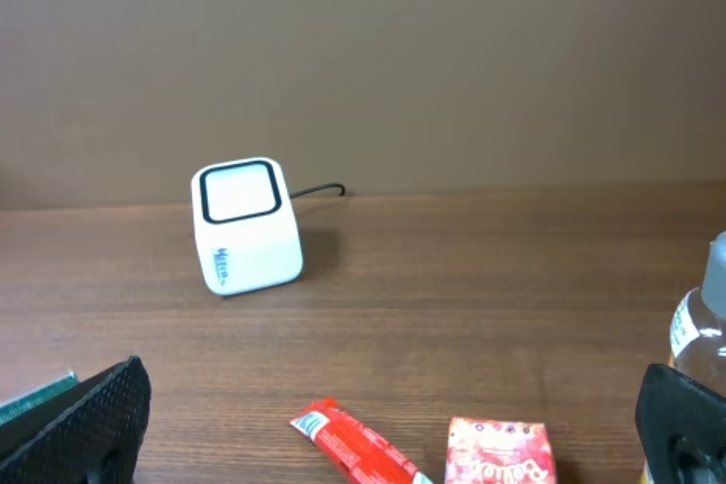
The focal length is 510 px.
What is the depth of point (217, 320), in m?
0.427
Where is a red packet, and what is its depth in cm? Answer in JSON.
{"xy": [497, 450], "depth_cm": 26.6}
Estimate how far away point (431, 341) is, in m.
0.385
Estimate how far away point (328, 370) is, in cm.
36.5
